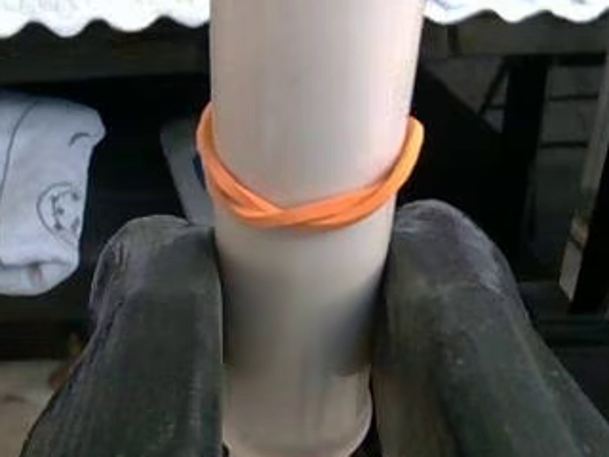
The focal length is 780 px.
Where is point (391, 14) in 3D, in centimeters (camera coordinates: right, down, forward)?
(0.8, -1.9, 6.9)

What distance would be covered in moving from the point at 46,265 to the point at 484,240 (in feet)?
2.056

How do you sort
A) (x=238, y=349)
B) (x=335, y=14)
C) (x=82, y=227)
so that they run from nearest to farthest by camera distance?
(x=335, y=14) → (x=238, y=349) → (x=82, y=227)

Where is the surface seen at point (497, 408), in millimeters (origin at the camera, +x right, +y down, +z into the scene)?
(15, 14, 64)

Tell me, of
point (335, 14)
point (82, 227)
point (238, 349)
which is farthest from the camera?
point (82, 227)

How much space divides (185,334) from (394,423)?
25mm

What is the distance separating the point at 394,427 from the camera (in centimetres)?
8.3

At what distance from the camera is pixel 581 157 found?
102.7 centimetres

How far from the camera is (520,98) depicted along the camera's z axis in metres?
0.996

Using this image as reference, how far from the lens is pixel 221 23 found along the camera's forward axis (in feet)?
0.235

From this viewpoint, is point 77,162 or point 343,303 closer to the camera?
point 343,303

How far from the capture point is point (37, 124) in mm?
736

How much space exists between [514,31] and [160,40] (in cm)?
31.4

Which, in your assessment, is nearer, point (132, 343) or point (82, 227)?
point (132, 343)

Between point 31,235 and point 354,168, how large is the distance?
63.5cm

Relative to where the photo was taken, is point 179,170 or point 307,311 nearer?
point 307,311

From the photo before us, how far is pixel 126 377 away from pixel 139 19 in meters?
0.629

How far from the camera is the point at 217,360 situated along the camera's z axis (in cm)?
7.3

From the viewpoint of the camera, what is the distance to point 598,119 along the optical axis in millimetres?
1006

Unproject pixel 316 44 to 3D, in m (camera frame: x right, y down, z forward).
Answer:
(0.001, -0.016, 0.068)

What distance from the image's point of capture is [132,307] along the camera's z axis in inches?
3.01

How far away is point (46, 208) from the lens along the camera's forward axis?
0.680 metres
